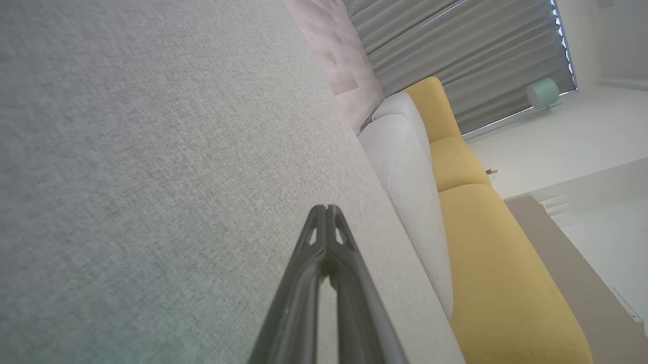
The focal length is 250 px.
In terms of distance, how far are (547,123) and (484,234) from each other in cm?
221.2

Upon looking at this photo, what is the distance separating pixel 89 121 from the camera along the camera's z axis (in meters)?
0.103

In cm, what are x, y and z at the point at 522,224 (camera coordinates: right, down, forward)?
(117.6, 18.7, 144.0)

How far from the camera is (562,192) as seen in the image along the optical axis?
5.224 ft

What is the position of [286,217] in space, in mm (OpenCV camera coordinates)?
(-27, 18, 181)

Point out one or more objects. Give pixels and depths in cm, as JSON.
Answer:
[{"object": "grey curtain", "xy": [455, 45], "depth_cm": 292.7}]

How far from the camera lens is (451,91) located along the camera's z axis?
124.58 inches

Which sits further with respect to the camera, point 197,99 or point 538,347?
point 538,347

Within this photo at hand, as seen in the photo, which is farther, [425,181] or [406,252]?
[425,181]

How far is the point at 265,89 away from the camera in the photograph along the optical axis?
21.4 centimetres

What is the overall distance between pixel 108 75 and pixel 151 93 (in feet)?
0.063

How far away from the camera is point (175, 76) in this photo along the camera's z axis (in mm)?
144

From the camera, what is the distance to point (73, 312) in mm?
83

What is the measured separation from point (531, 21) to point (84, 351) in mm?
3971

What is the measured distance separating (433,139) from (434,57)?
1.223 meters

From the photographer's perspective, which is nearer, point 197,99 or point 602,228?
point 197,99

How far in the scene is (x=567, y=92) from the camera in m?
2.782

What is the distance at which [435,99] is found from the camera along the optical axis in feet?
8.226
